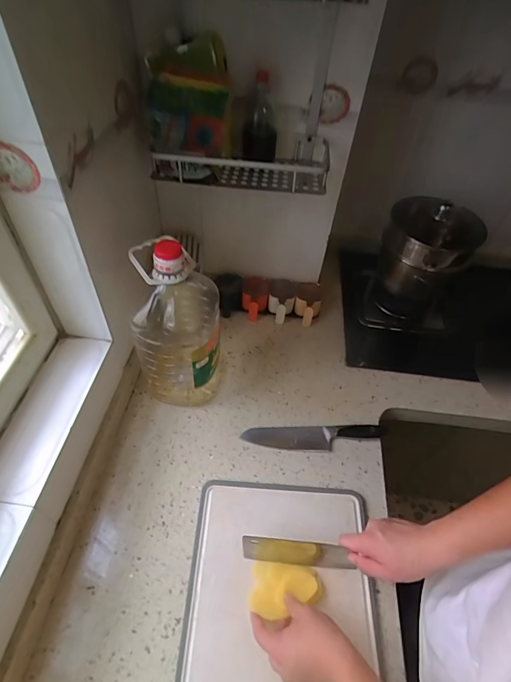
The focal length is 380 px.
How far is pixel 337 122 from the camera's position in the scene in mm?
690

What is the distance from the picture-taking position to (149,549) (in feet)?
2.007

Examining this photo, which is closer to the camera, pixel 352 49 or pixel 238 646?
pixel 352 49

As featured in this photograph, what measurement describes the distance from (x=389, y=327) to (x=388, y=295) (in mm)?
82

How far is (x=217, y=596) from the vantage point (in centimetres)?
56.7

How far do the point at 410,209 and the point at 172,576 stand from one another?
85.0 centimetres

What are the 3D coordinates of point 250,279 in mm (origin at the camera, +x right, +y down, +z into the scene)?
(-14, -156, 949)

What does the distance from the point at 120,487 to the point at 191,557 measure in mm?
175

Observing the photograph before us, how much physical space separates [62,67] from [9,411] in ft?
1.855

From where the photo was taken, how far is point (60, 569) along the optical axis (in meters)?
0.569

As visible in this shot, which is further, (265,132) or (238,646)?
(265,132)

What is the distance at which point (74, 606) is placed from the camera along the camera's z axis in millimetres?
558

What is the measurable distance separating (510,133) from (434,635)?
108.4 cm

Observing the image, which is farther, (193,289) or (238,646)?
(193,289)

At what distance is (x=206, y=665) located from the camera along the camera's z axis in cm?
51.5

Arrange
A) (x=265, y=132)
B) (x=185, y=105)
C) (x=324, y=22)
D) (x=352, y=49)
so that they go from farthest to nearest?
(x=265, y=132)
(x=185, y=105)
(x=352, y=49)
(x=324, y=22)

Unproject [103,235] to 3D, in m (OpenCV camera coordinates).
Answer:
(-0.355, -0.244, 0.873)

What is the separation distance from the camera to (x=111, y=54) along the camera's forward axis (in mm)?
612

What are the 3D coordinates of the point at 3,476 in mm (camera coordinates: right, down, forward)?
(-359, 193, 533)

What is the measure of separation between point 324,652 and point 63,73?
0.918 m

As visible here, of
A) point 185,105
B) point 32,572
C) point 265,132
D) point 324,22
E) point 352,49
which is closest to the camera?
point 324,22

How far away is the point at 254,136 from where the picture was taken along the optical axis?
0.688 m

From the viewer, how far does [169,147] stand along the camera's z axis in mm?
629
